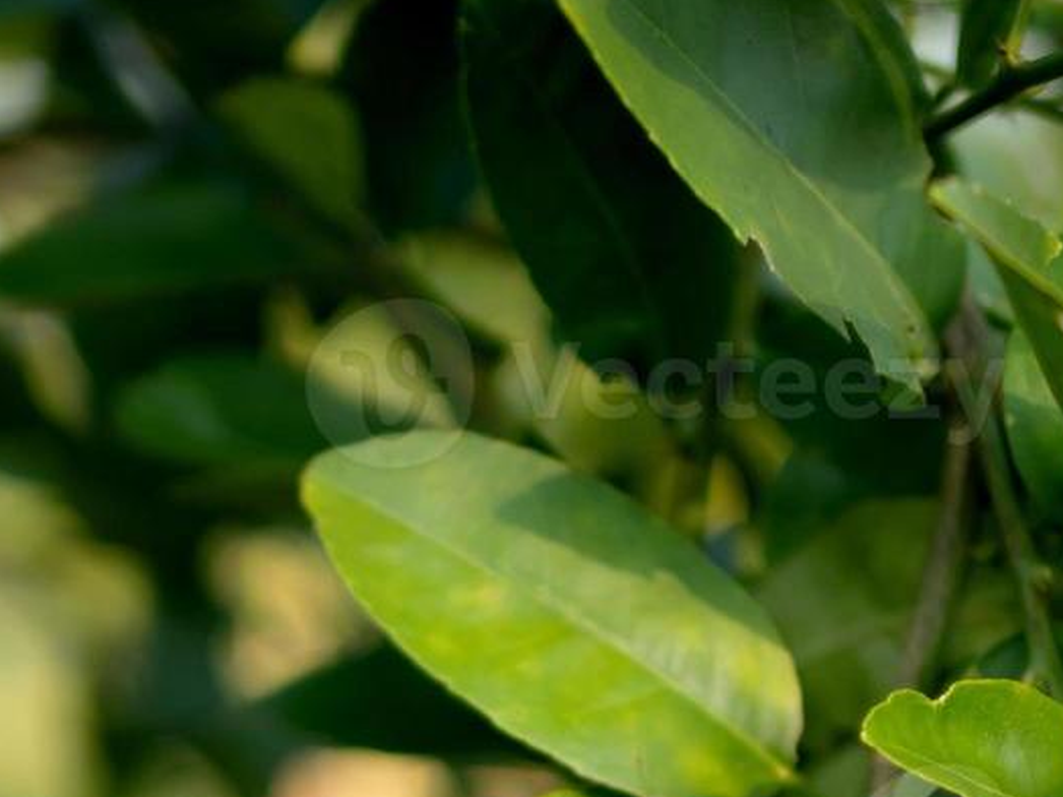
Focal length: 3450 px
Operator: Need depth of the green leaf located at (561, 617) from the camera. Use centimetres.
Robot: Somewhere near 38 centimetres.
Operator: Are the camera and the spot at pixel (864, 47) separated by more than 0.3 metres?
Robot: Yes.
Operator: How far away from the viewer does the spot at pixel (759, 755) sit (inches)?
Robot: 15 inches from the camera.
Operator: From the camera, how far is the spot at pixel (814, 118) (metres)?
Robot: Its depth is about 0.37 metres.
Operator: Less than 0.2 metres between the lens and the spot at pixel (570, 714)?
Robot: No.
